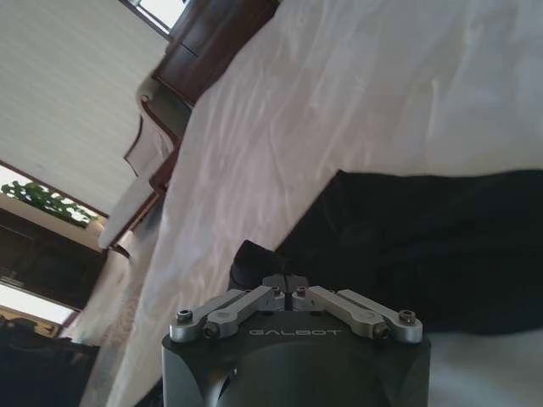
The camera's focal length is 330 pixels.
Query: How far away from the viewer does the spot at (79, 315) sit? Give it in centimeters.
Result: 428
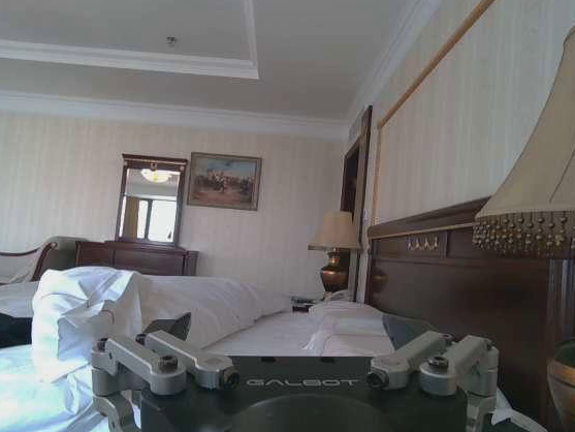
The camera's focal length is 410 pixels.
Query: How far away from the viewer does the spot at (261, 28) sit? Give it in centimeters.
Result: 287
